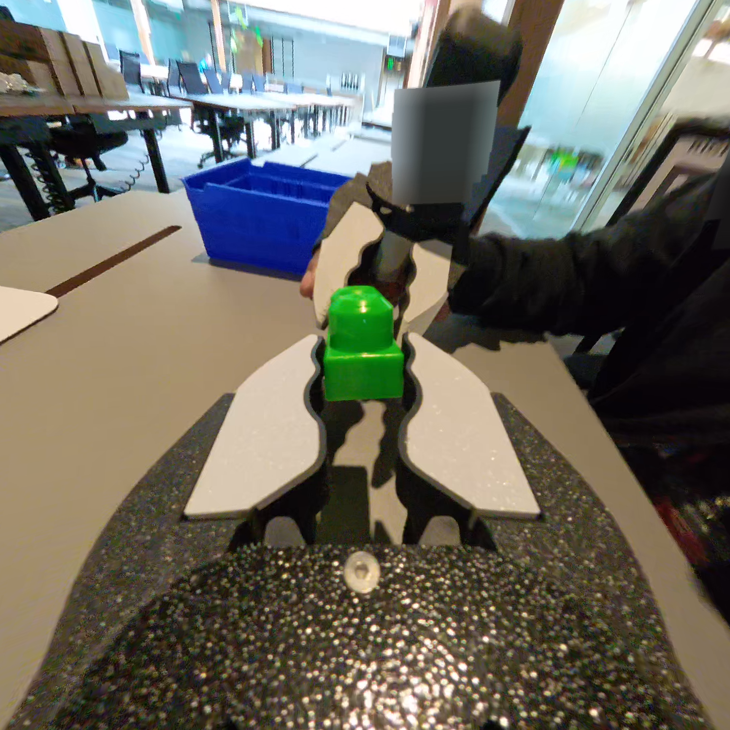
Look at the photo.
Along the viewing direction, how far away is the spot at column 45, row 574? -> Looks like 0.158 m.
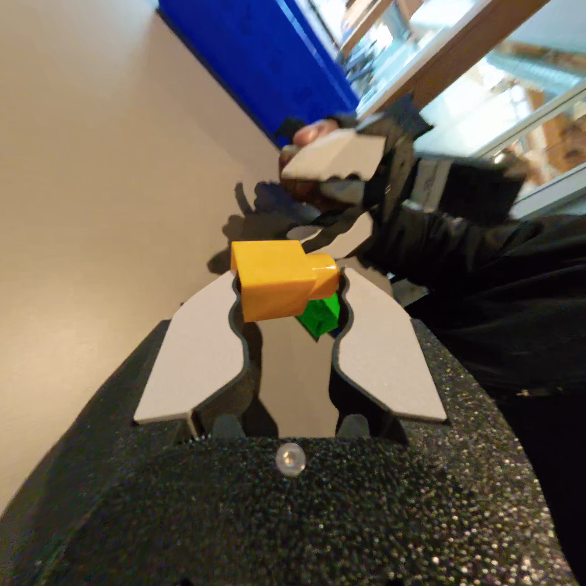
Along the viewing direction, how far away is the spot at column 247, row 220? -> Looks like 0.235 m.
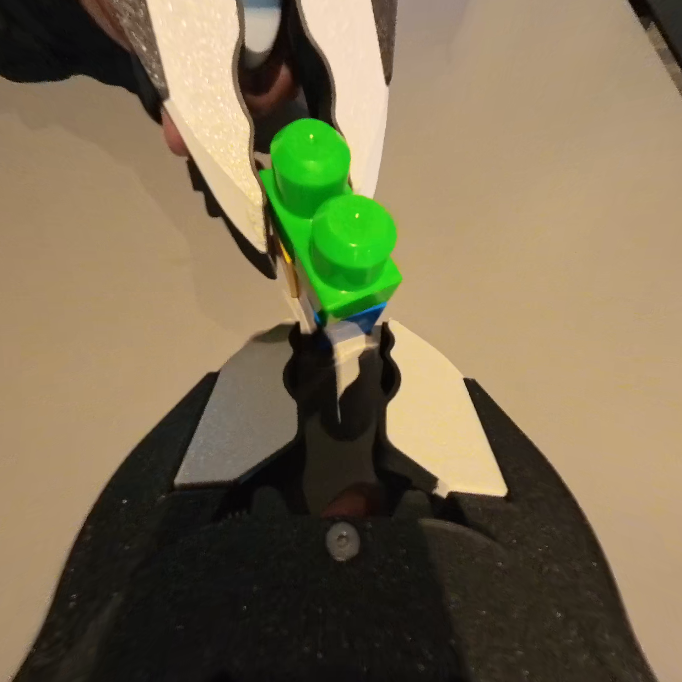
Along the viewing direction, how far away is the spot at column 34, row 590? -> Looks like 0.117 m.
